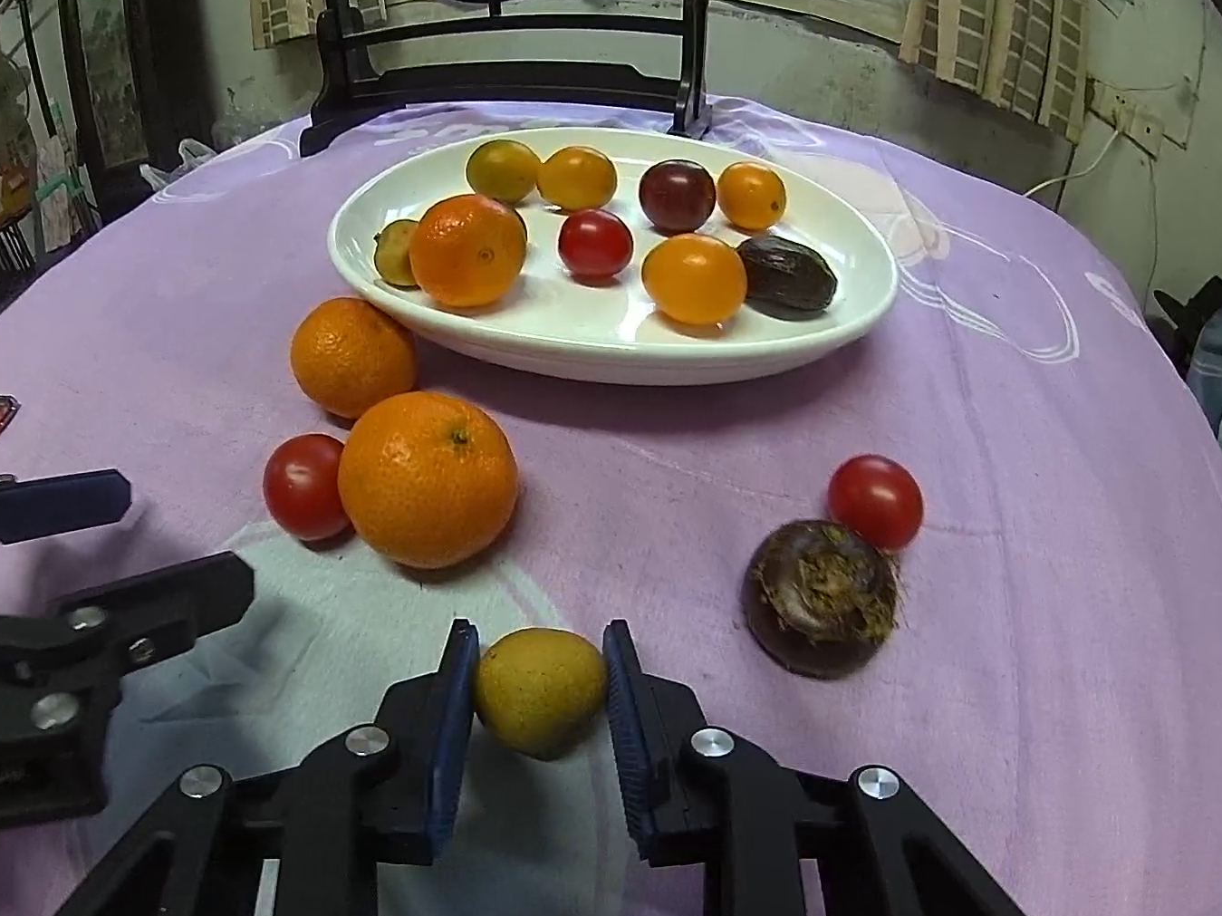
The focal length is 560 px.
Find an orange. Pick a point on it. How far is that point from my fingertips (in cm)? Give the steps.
Where the fingertips would meet: at (546, 648), depth ≈ 12.9 cm
Orange: at (429, 469), depth ≈ 12.3 cm
Ahead = object depth − fingertip depth = 12.3 − 12.9 = -0.6 cm
Right of the fingertips ≈ -2.6 cm
Down from the fingertips ≈ -4.2 cm
Total distance = √(ahead² + right² + down²) = √((-0.6)² + (-2.6)² + (-4.2)²) = 5.0 cm
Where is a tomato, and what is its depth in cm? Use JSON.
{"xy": [872, 494], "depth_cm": 13.2}
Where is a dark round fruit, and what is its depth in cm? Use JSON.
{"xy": [676, 191], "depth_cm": 23.0}
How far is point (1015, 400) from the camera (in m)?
0.18
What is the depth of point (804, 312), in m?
0.20
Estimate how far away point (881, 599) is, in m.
0.12
